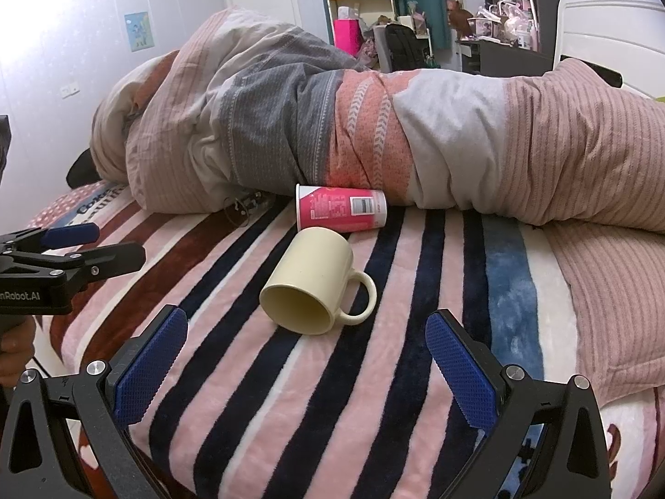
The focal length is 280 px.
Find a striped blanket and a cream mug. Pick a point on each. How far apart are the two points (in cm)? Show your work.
Striped blanket: pixel (262, 417), depth ≈ 21.8 cm
Cream mug: pixel (326, 260), depth ≈ 29.6 cm
Gap in the image plane ≈ 15.5 cm
Depth gap = 29.6 - 21.8 = 7.8 cm
Total distance = √(gap in the image plane² + depth gap²) = √(15.5² + 7.8²) = 17.4 cm
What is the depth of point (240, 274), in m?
0.382
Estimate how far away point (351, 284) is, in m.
0.342
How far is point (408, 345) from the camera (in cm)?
25.8
